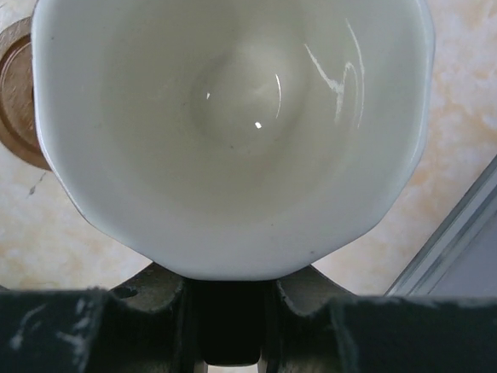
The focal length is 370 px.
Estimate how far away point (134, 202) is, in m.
0.080
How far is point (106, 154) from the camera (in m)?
0.081
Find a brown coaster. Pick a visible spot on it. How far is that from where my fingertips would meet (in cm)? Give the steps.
Where the fingertips would meet: at (234, 221), depth ~ 14.9 cm
Brown coaster: at (6, 70), depth ~ 25.5 cm
Forward = object depth - fingertip depth = 25.5 - 14.9 = 10.6 cm
Right of the fingertips ~ -16.2 cm
Down from the fingertips ~ -9.1 cm
Distance = sqrt(forward**2 + right**2 + down**2) = sqrt(10.6**2 + (-16.2)**2 + (-9.1)**2) = 21.4 cm
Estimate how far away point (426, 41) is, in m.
0.075
